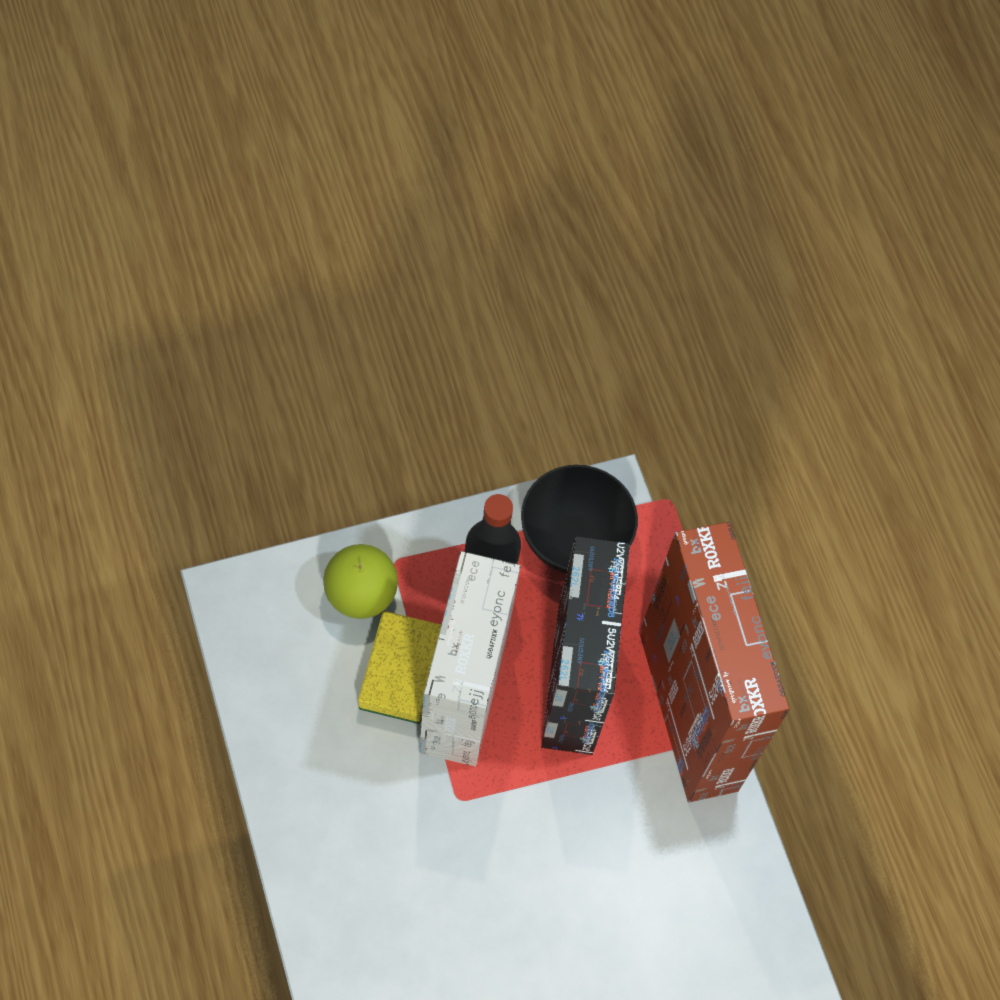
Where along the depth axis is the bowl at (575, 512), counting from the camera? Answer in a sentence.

The bowl at (575, 512) sits about 7.1 feet away.

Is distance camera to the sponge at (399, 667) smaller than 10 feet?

yep

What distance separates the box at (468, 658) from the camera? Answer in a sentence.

The camera is 6.2 feet from the box at (468, 658).

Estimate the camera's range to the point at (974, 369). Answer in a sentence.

It's about 9.8 feet away.

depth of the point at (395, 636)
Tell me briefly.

Maybe 6.8 feet.

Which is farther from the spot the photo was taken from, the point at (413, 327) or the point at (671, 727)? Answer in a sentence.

That would be the point at (413, 327).

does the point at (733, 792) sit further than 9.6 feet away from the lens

nope

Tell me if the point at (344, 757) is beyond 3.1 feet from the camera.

yep

